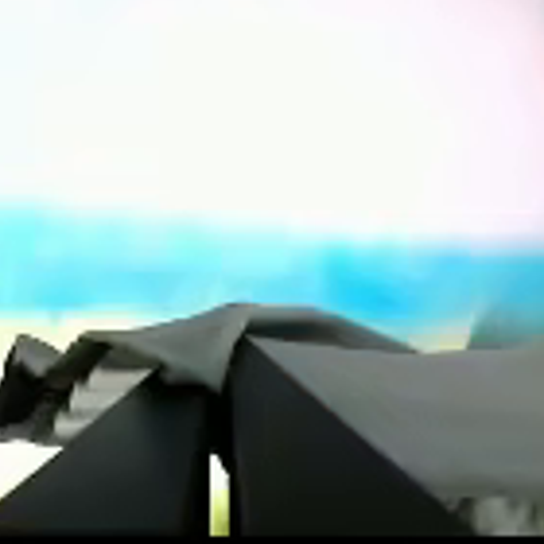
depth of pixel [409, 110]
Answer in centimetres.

81.5

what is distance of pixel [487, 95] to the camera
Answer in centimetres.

85.4

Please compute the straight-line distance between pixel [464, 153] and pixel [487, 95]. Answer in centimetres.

6.3

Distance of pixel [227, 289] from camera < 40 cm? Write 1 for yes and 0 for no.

0

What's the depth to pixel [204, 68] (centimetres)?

73.0

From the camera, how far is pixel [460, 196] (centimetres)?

82.7

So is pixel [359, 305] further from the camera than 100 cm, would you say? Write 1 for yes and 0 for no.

0

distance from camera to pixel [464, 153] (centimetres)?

83.7

